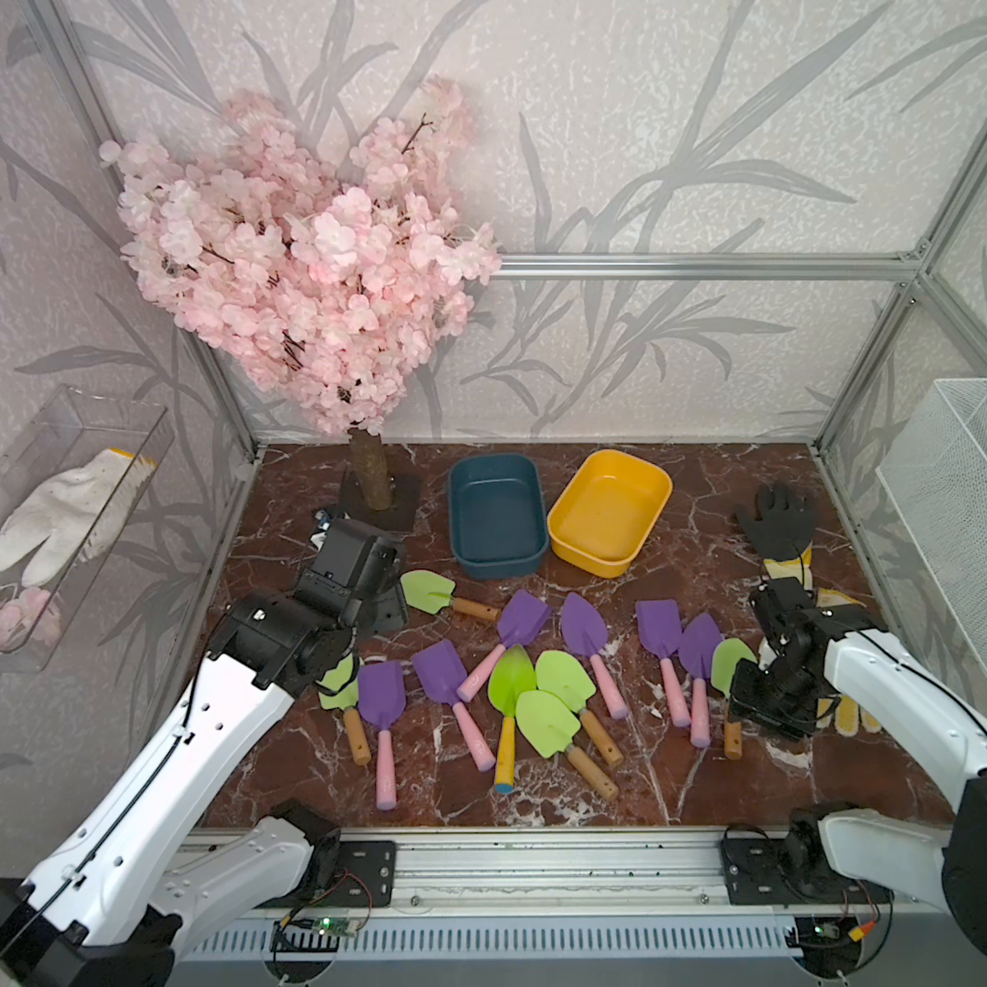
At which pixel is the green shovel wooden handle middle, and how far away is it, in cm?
(558, 672), 91.2 cm
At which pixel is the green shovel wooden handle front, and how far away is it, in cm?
(552, 729), 86.7 cm
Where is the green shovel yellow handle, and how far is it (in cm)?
(512, 676), 90.7 cm
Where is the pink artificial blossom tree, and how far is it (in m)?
(335, 283), 0.707 m
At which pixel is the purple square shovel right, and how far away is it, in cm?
(658, 623), 95.6 cm
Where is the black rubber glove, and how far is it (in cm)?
(788, 517), 109.4 cm
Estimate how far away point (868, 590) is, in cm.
101.9
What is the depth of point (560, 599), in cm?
99.7
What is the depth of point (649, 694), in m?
0.90
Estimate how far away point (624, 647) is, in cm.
95.1
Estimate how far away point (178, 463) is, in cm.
103.6
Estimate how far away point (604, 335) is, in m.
1.09
